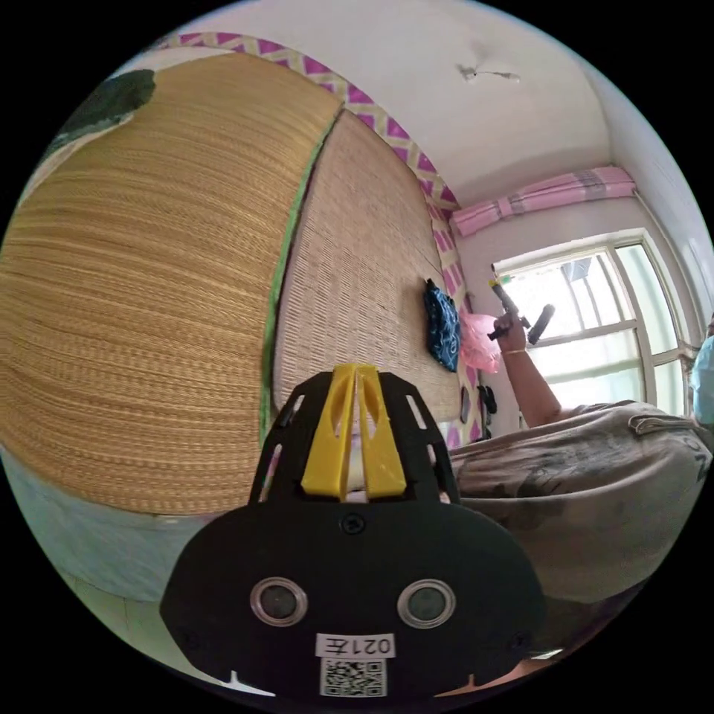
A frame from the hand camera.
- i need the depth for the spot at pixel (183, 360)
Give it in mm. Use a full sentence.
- The spot at pixel (183, 360) sits 205 millimeters from the camera.
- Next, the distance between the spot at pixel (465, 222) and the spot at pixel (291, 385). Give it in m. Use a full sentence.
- The 3D distance between the spot at pixel (465, 222) and the spot at pixel (291, 385) comes to 1.973 meters.
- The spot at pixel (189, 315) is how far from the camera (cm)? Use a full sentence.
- The distance from the camera to the spot at pixel (189, 315) is 21.5 centimeters.
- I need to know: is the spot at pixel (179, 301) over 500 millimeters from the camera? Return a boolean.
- False
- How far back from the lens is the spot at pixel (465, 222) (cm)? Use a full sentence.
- From where the picture was taken, the spot at pixel (465, 222) is about 144.6 centimeters away.
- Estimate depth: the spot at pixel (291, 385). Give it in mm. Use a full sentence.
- Seen from the camera, the spot at pixel (291, 385) lies at a depth of 313 millimeters.
